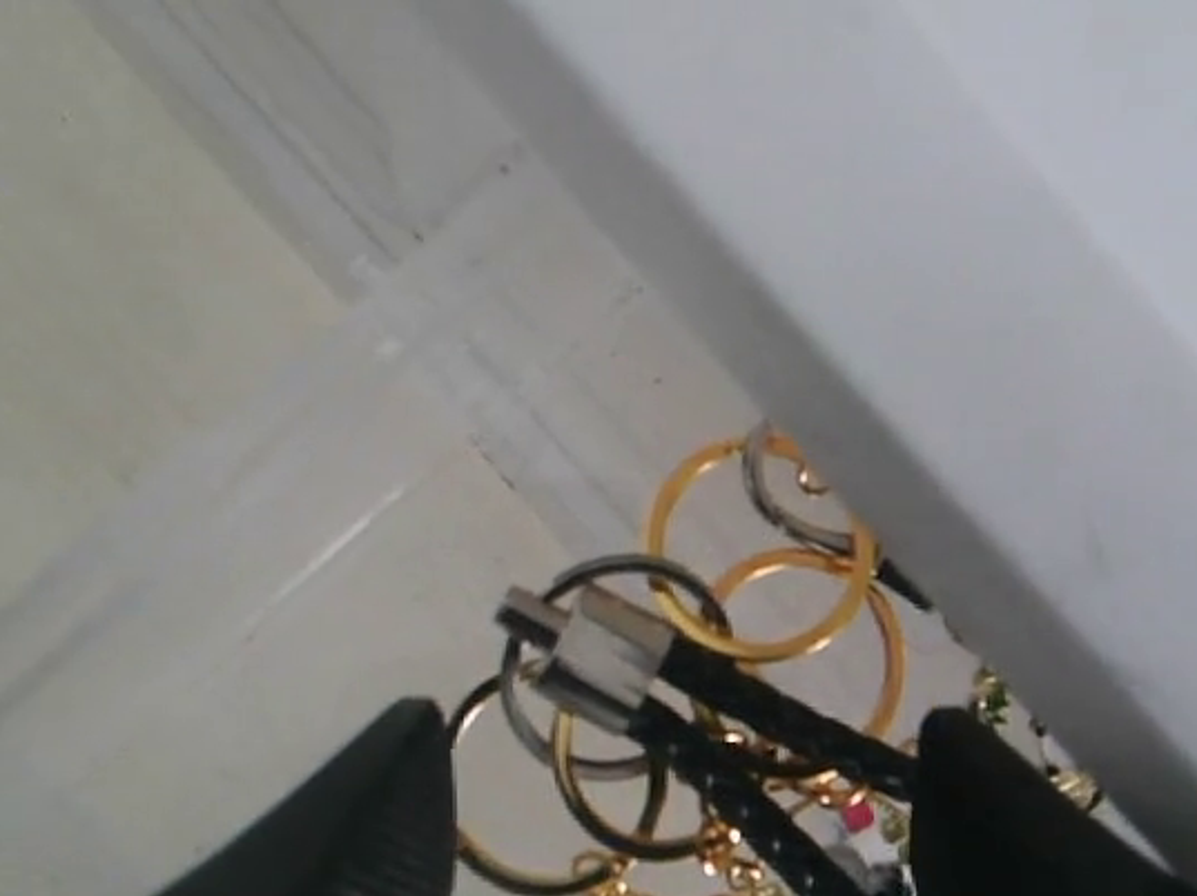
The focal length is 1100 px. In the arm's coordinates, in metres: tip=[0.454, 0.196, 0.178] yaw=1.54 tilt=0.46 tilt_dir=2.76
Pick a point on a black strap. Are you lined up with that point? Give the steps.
Black strap: pixel (756, 714)
Where the gripper would land: (675, 765)
Offset right in the picture ≈ 0.009 m
Offset up in the picture ≈ 0.006 m
Picture right, in the arm's axes = (cos(yaw), sin(yaw)) = (cos(1.54), sin(1.54)) = (0.031, 1.000)
Picture up, in the arm's axes = (-sin(yaw), cos(yaw)) = (-1.000, 0.031)
Move = offset right × picture right + offset up × picture up = 0.009 × (0.031, 1.000) + 0.006 × (-1.000, 0.031) = (-0.006, 0.009) m
Goal = tip + move = (0.454, 0.196) + (-0.006, 0.009) = (0.448, 0.205) m
Length of the move = √((-0.006)² + 0.009²) = 0.011 m
Lined up (within 0.02 m)? 0.011 < 0.02, so yes
